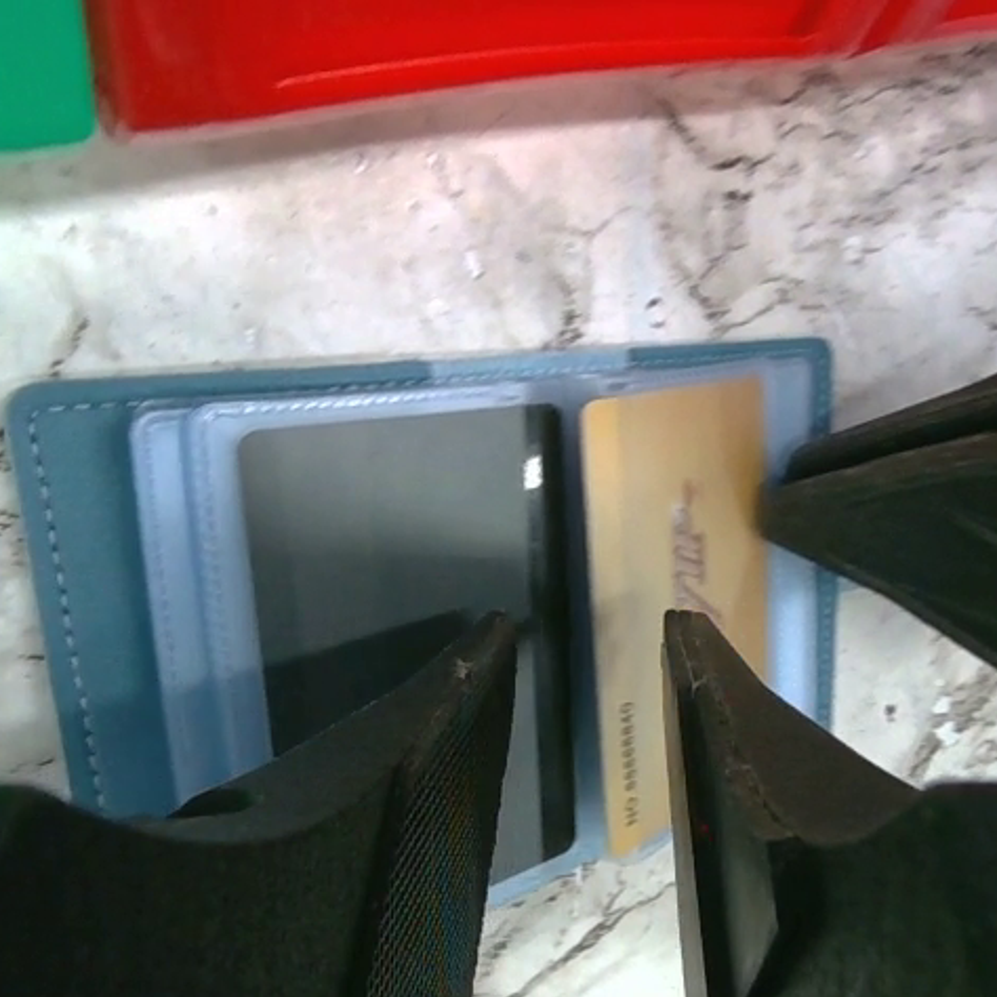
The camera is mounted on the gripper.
Sweeping the tan-gold credit card seen at (672,440) farther from the dark grey card seen at (404,505): fingers go on which side of the tan-gold credit card seen at (672,440), left or right, in the camera view?
Options: right | left
left
When the wrist drifts left in the image from above the tan-gold credit card seen at (672,440), is it going toward or away from the dark grey card seen at (404,505)?
Options: away from | toward
toward
